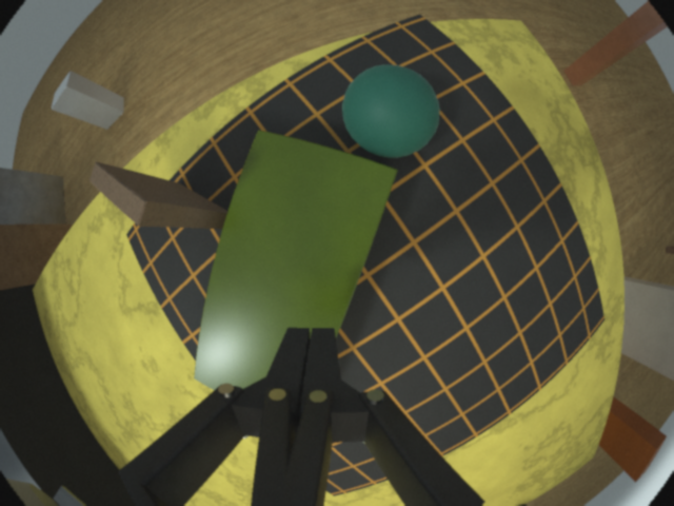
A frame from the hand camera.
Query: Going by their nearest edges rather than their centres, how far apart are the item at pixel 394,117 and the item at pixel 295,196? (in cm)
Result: 0.8 centimeters
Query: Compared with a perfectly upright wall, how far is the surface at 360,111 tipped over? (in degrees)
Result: 41 degrees
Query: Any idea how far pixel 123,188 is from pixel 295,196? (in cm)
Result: 9.1 centimeters
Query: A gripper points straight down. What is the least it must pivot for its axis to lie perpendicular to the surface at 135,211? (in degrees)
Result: 1 degree
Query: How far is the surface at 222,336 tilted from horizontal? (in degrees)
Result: 0 degrees
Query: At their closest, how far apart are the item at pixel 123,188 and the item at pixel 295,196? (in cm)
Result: 1.4 centimeters
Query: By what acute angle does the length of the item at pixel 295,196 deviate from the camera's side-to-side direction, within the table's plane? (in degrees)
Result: 70 degrees
